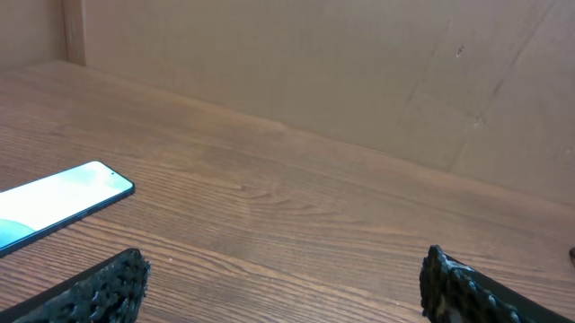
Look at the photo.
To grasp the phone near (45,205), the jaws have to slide left.
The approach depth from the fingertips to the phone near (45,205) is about 16.6cm.
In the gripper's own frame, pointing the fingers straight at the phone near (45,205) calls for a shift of 24.0cm to the left and 9.2cm down.
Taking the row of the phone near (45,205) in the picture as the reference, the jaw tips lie below it.
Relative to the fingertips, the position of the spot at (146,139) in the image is higher.
